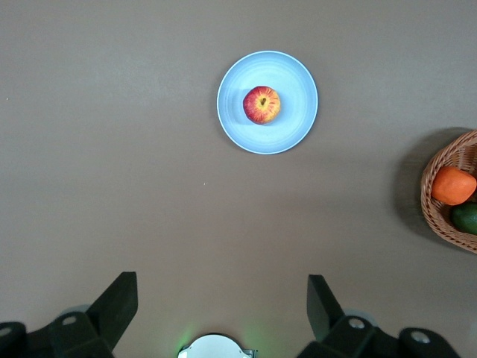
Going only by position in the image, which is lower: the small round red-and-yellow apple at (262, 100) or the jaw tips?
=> The jaw tips.
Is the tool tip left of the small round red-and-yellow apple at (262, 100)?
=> Yes.
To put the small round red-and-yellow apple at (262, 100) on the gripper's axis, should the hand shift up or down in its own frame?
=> up
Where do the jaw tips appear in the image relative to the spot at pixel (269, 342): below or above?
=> Above.
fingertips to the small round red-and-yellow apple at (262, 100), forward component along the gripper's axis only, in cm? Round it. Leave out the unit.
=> 38
